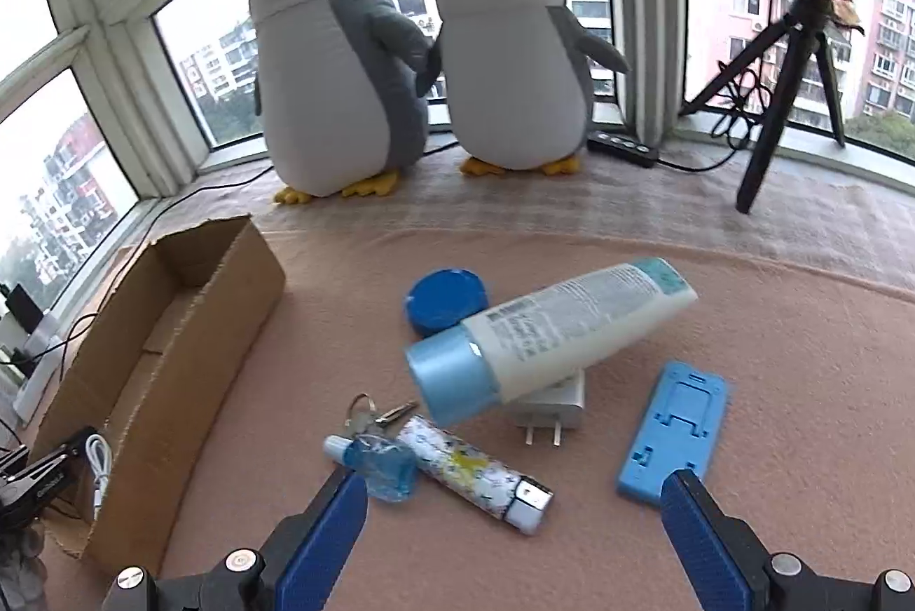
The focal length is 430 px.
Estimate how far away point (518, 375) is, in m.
0.178
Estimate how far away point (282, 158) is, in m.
0.354
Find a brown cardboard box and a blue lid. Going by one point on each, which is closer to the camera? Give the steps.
Brown cardboard box: at (142, 341), depth ≈ 29.5 cm
Blue lid: at (449, 294), depth ≈ 25.8 cm
Depths: 25.8 < 29.5
Answer: blue lid
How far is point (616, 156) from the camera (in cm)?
35.9
